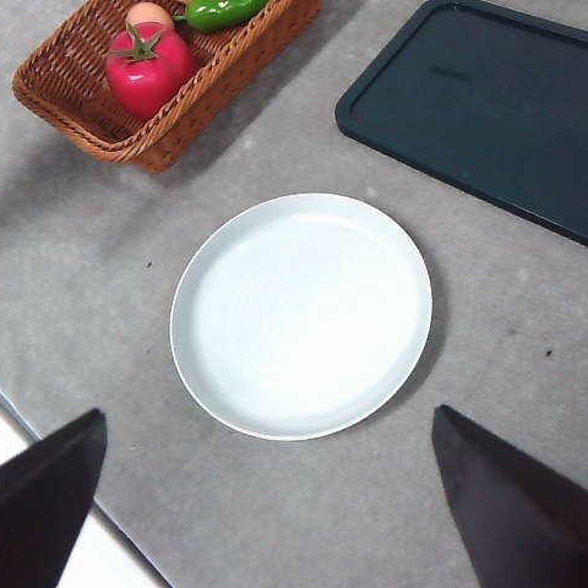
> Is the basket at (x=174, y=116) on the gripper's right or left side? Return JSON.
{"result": "left"}
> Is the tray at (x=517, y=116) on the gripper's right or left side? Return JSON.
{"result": "right"}
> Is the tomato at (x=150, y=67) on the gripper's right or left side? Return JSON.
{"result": "left"}
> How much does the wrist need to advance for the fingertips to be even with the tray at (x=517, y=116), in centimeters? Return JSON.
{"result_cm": 32.8}
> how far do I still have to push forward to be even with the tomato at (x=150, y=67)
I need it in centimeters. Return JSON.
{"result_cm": 40.2}
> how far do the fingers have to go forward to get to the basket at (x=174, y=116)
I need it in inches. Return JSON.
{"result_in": 14.0}
